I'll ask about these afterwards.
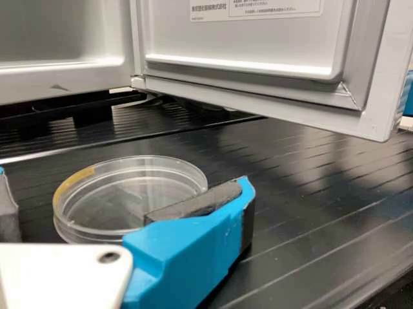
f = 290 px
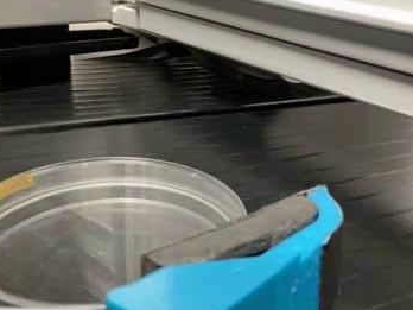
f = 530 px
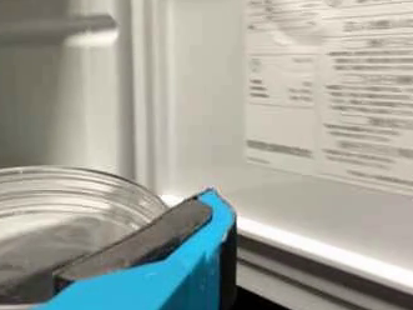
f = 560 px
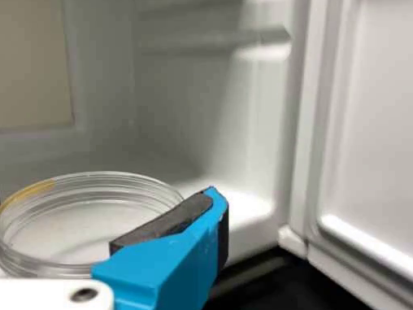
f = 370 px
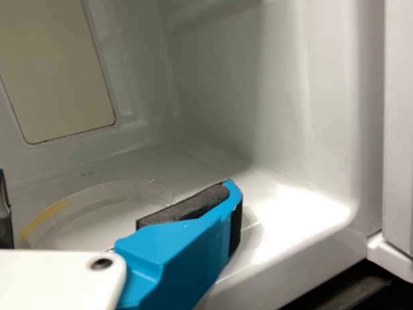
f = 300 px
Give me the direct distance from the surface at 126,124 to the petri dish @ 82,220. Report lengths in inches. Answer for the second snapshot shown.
Straight line: 5.2 in.
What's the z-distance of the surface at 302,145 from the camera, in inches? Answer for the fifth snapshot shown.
7.9 in, roughly.
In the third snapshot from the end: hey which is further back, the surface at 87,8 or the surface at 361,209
Probably the surface at 87,8.
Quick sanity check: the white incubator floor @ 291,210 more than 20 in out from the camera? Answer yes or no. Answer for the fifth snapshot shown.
No.
